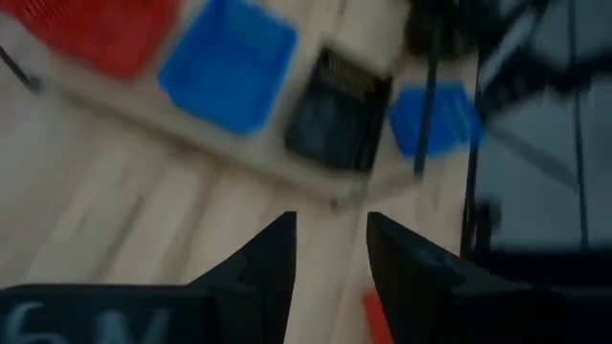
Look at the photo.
Which side edge, right or left, could the red basket located at column 109, row 32 reach only after the longer sideways trip?
A) right B) left
Answer:
A
Suppose someone pokes the red basket located at column 109, row 32 so it slides right in the picture; does it go away from the centre or toward the centre of the frame?
A) away from the centre B) toward the centre
Answer:
B
